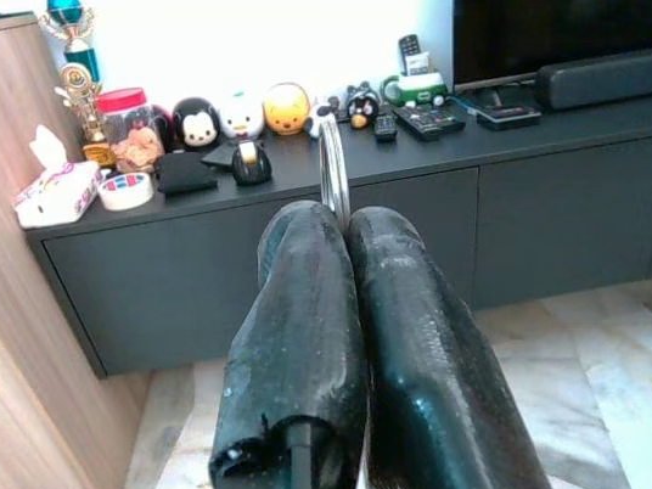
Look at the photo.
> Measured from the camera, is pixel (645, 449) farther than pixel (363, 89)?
nope
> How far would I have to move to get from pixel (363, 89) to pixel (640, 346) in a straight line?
around 86.4 cm
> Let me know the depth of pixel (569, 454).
around 93.5 cm
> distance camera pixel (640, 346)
around 112.4 cm
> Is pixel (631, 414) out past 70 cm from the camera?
yep
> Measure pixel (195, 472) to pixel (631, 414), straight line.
around 89.2 cm
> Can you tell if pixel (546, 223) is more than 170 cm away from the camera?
nope
